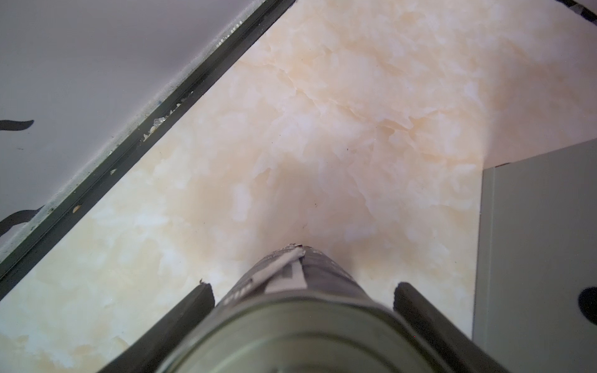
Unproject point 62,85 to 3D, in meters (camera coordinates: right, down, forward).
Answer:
(-0.172, -0.069, 0.152)

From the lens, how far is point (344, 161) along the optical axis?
0.160 metres

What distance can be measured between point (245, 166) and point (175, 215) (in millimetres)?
59

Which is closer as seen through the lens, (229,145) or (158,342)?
(158,342)

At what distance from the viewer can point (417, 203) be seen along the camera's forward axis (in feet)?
0.515

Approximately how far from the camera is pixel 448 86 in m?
0.173

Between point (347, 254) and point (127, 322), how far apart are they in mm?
149

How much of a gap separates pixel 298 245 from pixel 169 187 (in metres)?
0.102

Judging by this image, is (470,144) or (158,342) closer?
(158,342)

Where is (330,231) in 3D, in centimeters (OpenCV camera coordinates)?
(2.3, 3.0, 15.2)

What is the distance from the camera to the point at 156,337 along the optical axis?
0.068 m

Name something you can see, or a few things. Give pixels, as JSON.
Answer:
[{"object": "dark tall can", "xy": [290, 327]}]

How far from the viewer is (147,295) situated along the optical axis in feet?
0.467

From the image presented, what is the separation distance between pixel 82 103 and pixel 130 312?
0.512ft

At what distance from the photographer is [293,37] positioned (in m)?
0.177

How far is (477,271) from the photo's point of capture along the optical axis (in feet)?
0.488

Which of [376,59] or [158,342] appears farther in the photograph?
[376,59]

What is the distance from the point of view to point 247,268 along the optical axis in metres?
0.147
